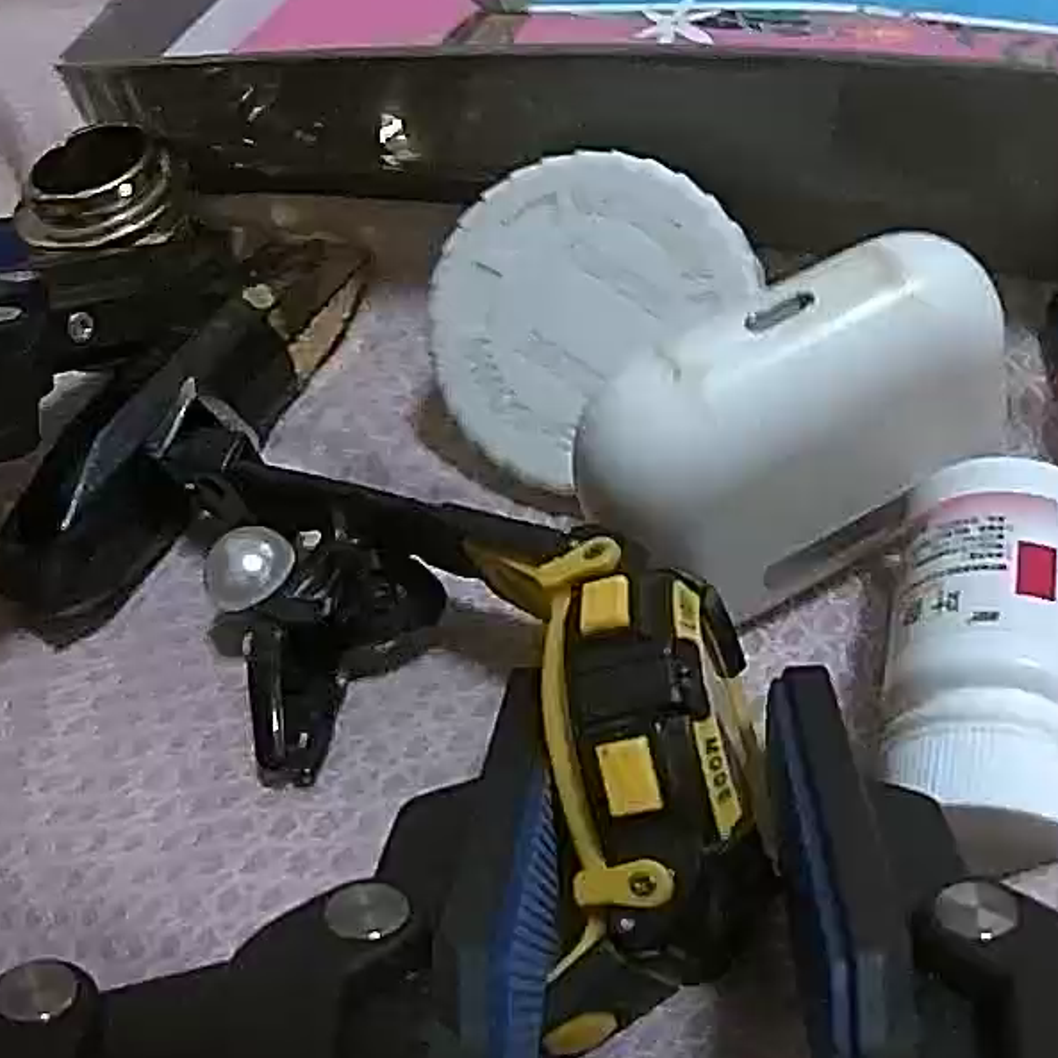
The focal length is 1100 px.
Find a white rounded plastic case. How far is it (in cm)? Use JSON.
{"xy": [794, 421], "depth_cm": 12.4}
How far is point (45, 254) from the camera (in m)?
0.172
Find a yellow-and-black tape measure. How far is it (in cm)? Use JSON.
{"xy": [643, 743], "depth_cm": 9.4}
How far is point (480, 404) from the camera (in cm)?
15.5
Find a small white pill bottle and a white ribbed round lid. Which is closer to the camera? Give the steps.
Small white pill bottle: pixel (991, 653), depth ~ 11.5 cm
White ribbed round lid: pixel (589, 323), depth ~ 15.2 cm
Comparison: 11.5 < 15.2
Closer: small white pill bottle
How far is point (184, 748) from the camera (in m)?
0.133
